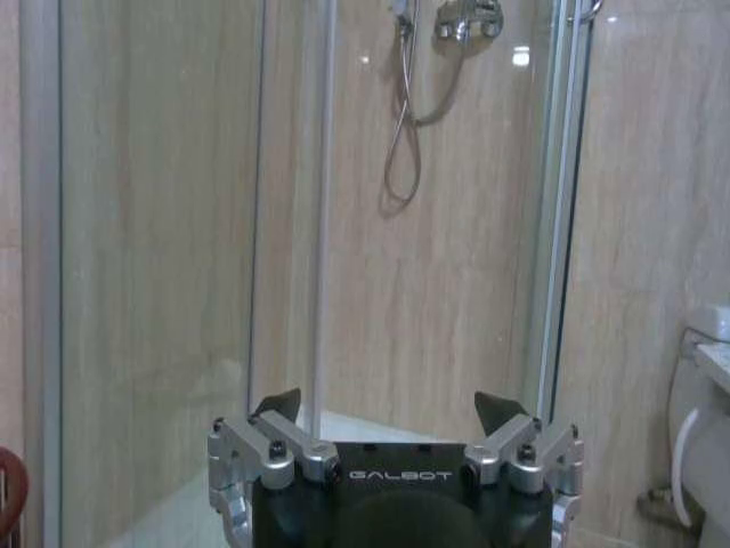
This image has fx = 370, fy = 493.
<question>Camera-to-spot at 321,378 range?
A: 2.41 m B: 4.40 m C: 0.72 m D: 1.32 m</question>
<answer>D</answer>
<question>Of the spot at 413,86 and the spot at 106,429, is the latter farther from the camera?
A: No B: Yes</question>
<answer>A</answer>
<question>What's the camera's distance to the spot at 114,200?
A: 1.13 m B: 0.66 m</question>
<answer>B</answer>
<question>Check whether the spot at 365,37 lies at a greater depth than the spot at 700,422.
A: No B: Yes</question>
<answer>B</answer>
<question>Camera distance of the spot at 381,122?
A: 2.30 m B: 1.26 m C: 0.38 m D: 0.69 m</question>
<answer>B</answer>
<question>Give me the direct distance from the spot at 700,422 to the spot at 114,200.
A: 0.63 m B: 1.28 m</question>
<answer>B</answer>
